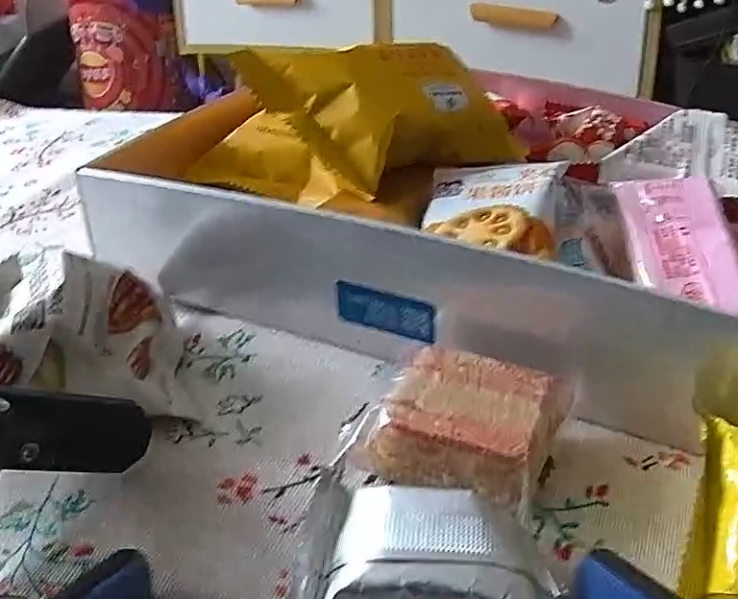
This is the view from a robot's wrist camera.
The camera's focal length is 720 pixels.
**please estimate depth for the point at (197, 79)
a) 51 inches b) 34 inches**
a) 51 inches

**Work out whether the point at (485, 548) or the point at (272, 240) is the more distant one.
a) the point at (485, 548) b) the point at (272, 240)**
b) the point at (272, 240)

**Estimate the camera's range to the point at (294, 217).
a) 8 inches b) 13 inches c) 5 inches**
a) 8 inches

**Estimate, in the real 3D scene, the distance from the point at (496, 430) to the point at (294, 217).**
3 inches

